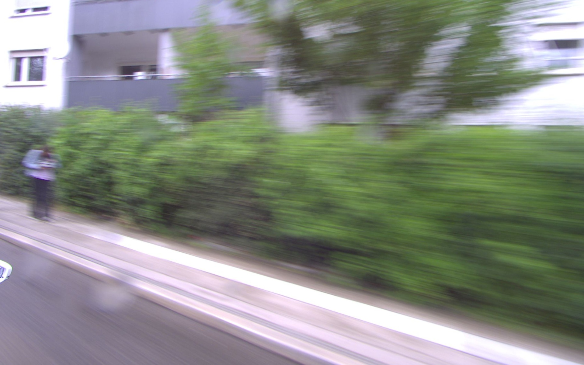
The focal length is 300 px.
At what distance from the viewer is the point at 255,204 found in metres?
5.48

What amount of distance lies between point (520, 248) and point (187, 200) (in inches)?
215

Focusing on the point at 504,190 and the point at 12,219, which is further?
the point at 12,219

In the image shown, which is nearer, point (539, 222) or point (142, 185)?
point (539, 222)

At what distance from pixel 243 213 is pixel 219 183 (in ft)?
2.35

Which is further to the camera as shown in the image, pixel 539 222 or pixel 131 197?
pixel 131 197

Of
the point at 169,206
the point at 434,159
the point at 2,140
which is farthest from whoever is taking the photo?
the point at 2,140

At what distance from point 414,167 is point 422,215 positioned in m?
0.72

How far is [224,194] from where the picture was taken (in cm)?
570

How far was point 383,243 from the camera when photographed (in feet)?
13.8

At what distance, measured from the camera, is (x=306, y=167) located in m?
4.52

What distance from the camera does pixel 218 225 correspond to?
6161 mm

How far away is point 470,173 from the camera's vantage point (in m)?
3.95

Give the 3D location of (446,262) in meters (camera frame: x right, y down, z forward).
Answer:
(2.00, 0.90, 3.90)

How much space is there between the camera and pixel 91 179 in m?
7.48

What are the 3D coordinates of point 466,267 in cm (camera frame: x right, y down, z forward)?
(234, 100, 406)

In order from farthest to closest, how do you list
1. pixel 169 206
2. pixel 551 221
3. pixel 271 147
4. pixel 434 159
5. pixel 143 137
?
pixel 169 206 > pixel 143 137 > pixel 271 147 > pixel 434 159 > pixel 551 221

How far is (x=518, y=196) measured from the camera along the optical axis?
11.6 feet

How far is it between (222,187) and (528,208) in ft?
15.2

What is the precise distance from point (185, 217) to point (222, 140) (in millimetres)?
1872

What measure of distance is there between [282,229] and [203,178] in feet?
5.93

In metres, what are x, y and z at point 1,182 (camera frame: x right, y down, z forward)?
(-9.27, -0.27, 9.52)

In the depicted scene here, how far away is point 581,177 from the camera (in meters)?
3.40
